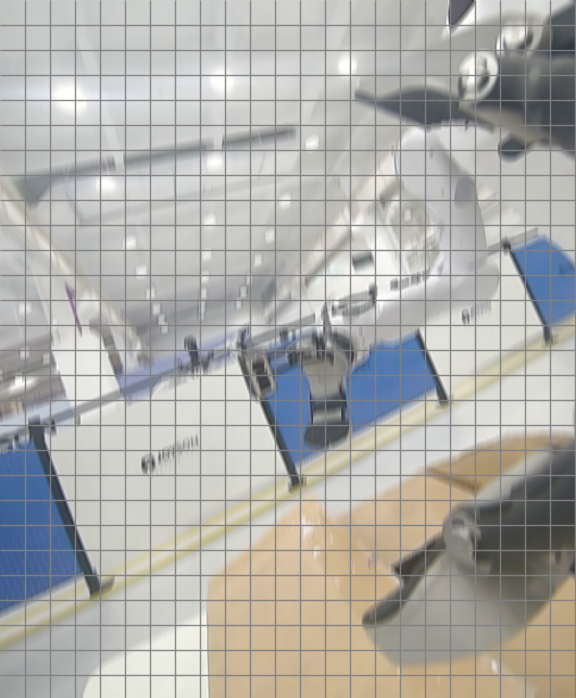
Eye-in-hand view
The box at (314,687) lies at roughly 0.21 m from the camera.
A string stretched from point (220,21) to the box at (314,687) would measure 5.28 m.
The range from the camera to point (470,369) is 3.67 m.
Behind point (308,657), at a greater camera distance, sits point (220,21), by 3.74 m.
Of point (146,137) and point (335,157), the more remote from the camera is point (335,157).
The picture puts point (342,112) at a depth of 5.39 m.
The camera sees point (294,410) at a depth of 3.27 m.
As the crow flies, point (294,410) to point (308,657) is 3.06 m.
